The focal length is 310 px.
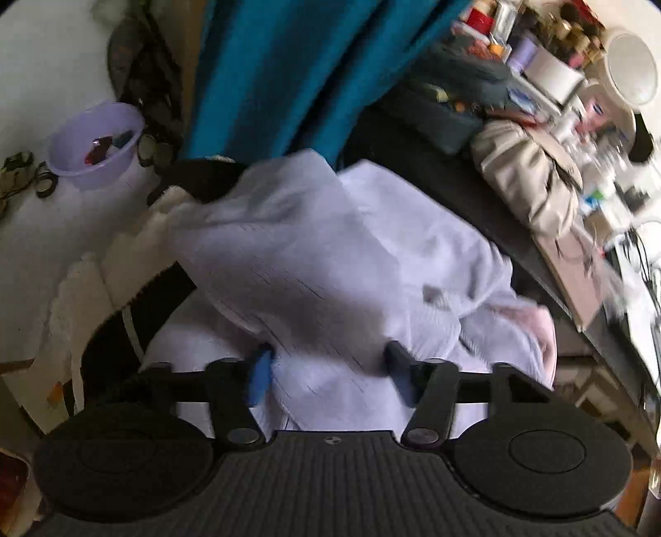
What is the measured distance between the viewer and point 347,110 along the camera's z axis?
0.35 meters

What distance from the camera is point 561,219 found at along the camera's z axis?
1.155 feet

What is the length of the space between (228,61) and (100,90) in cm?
142.5

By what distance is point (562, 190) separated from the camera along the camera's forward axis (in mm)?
346

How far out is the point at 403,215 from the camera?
0.839ft

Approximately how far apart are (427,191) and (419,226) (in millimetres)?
154

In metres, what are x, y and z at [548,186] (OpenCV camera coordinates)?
(0.313, -0.127, 0.354)

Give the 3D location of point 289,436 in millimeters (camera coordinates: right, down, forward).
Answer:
(-9, 36, 61)

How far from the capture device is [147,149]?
1.07 m

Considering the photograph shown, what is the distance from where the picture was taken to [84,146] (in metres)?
0.92

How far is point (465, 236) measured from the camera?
0.860ft

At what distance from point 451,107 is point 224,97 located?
31.7 cm

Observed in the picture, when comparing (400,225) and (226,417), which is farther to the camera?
(400,225)

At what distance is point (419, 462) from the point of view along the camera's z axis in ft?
0.17

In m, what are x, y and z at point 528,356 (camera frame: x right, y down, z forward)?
(0.174, 0.073, 0.227)

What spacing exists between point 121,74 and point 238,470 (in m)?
1.53

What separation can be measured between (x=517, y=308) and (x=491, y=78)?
0.33 meters

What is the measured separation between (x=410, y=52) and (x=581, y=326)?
44.5 centimetres

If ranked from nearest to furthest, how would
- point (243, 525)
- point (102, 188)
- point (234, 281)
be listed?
point (243, 525), point (234, 281), point (102, 188)

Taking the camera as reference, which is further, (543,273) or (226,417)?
(543,273)

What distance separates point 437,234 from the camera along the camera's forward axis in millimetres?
252

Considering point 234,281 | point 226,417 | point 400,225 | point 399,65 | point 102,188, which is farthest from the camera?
point 102,188

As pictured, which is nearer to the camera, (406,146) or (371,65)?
(371,65)
